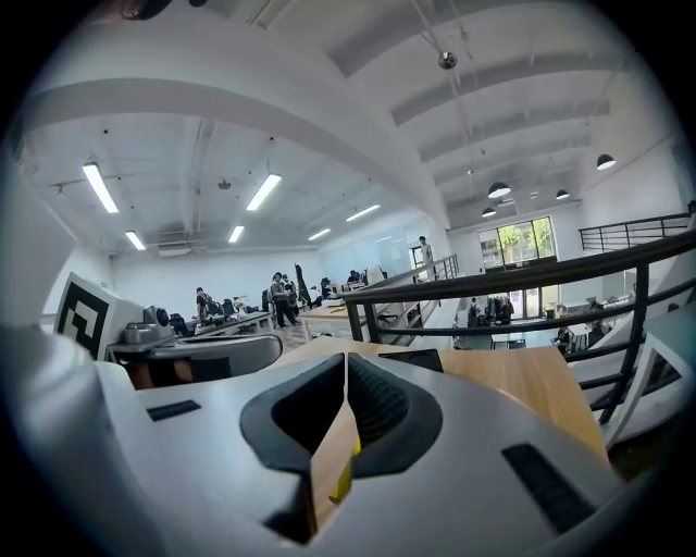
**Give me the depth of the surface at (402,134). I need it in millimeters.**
2741 millimeters

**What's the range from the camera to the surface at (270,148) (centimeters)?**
245.8 centimeters

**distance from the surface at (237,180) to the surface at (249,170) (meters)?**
0.431 meters

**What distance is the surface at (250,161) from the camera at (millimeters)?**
2613 millimeters

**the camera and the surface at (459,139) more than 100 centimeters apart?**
yes

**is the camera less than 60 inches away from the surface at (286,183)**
no

